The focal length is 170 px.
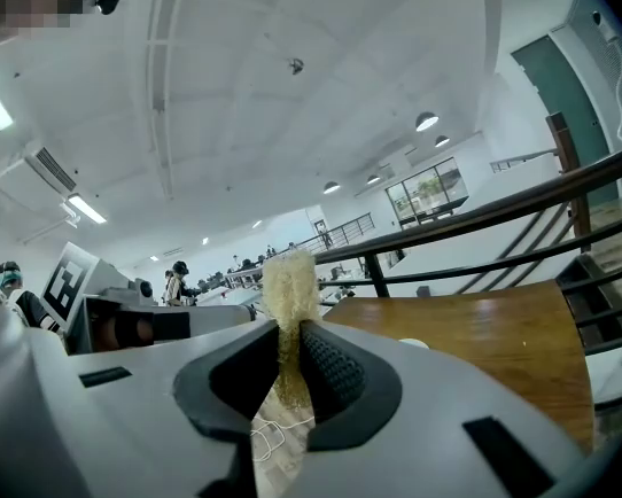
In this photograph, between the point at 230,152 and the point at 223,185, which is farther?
the point at 223,185

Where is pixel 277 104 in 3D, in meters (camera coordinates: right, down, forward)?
(-0.570, -2.733, 2.619)

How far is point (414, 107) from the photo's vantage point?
3574 mm

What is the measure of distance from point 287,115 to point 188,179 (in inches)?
111.95

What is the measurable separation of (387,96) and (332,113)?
1411mm

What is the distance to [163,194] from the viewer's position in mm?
3246

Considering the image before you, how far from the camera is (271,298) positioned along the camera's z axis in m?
0.106

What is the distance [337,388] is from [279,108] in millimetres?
3899

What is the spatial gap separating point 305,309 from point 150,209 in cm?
545.9

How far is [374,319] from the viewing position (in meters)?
0.744

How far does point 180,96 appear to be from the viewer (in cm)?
153.3

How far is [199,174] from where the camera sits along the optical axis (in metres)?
3.512

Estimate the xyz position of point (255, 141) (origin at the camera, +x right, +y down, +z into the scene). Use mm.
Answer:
(-1223, -2452, 3382)

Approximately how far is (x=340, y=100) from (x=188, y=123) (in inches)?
121.58

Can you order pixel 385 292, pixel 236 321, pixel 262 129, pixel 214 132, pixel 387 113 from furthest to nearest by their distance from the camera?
1. pixel 387 113
2. pixel 262 129
3. pixel 214 132
4. pixel 385 292
5. pixel 236 321

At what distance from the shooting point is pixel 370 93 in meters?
2.948

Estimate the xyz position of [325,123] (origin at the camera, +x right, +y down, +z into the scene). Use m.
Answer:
(0.426, -3.033, 3.623)

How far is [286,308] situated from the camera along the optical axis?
104 mm

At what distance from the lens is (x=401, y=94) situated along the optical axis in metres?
3.056

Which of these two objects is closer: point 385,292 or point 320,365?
point 320,365

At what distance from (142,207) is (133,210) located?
0.305 metres

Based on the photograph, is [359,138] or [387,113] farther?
[359,138]

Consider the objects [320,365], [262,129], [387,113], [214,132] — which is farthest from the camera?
[387,113]
